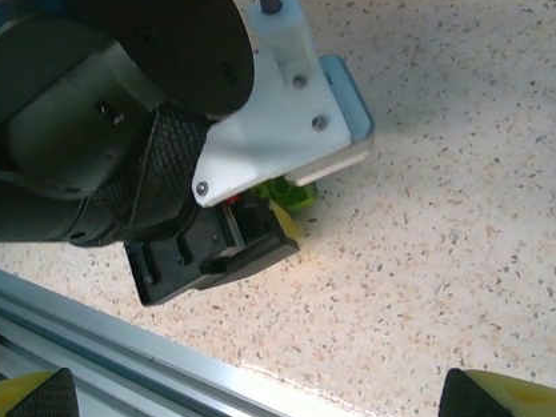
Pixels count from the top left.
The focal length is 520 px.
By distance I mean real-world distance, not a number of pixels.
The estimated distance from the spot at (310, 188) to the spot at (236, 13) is 16.4 cm.
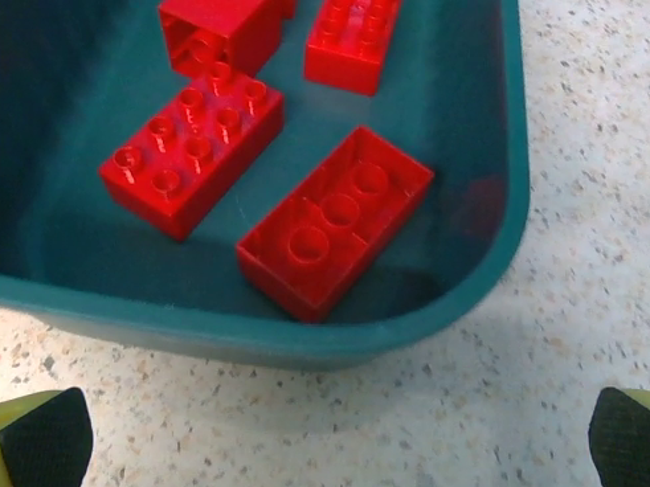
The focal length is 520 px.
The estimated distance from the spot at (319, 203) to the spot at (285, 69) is 8.1 cm.
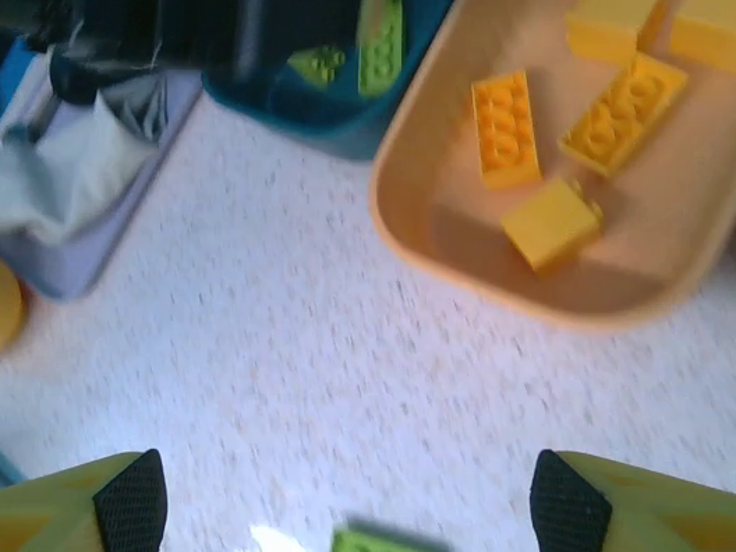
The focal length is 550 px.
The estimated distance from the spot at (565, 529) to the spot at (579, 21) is 30.0 cm.
